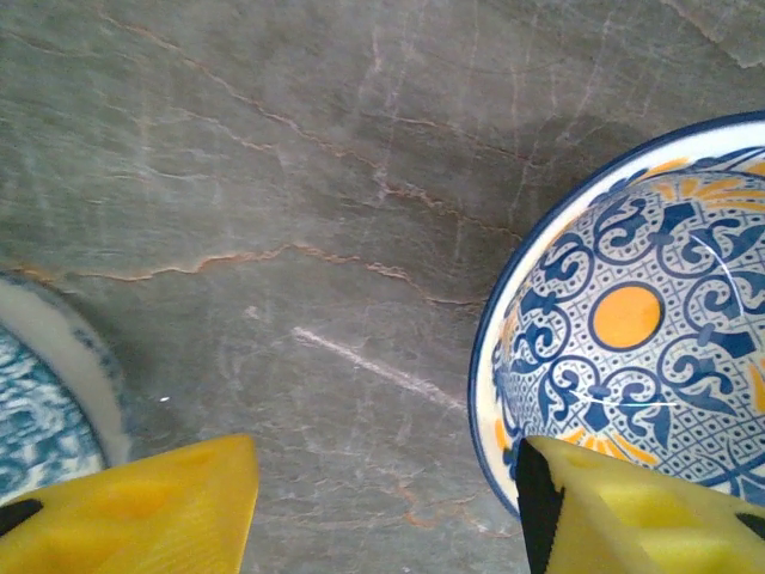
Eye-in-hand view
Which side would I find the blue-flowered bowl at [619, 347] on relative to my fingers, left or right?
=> right
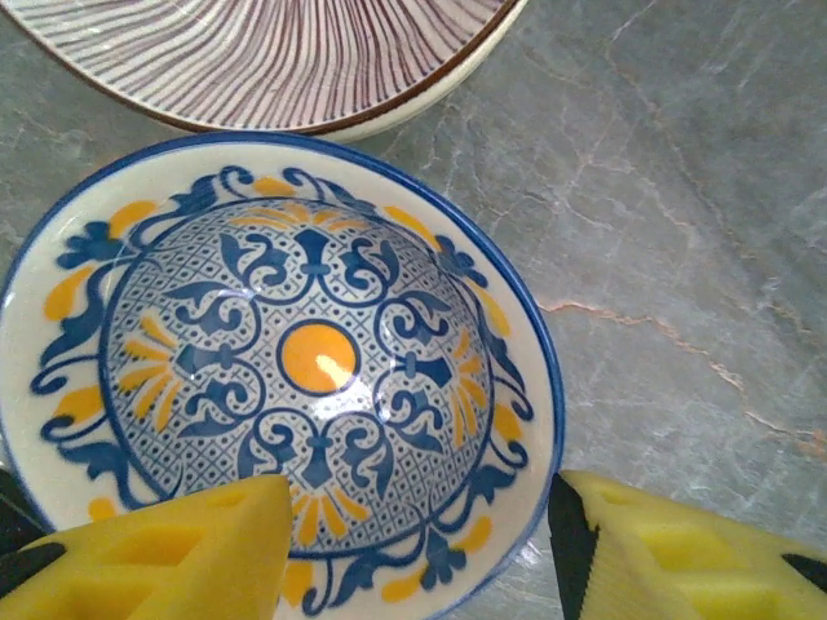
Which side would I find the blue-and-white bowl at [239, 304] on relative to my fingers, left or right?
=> left
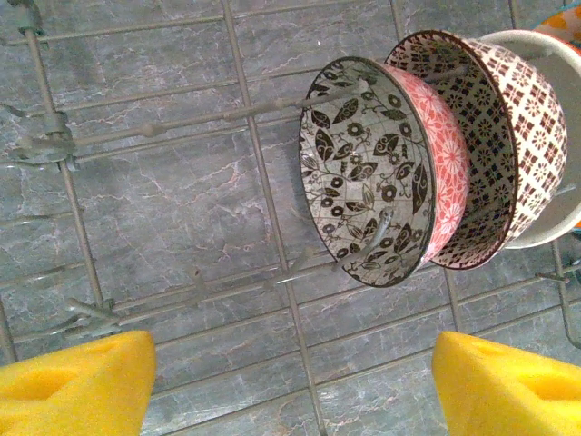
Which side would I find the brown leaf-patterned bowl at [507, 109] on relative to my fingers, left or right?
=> right
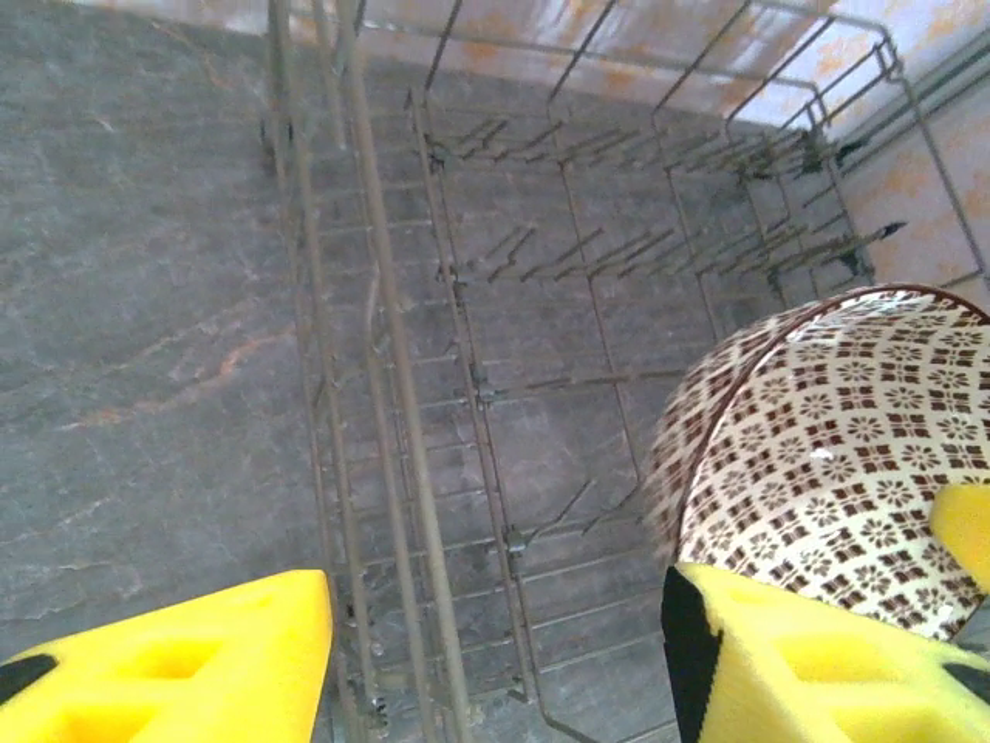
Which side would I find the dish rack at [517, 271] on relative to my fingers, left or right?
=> right
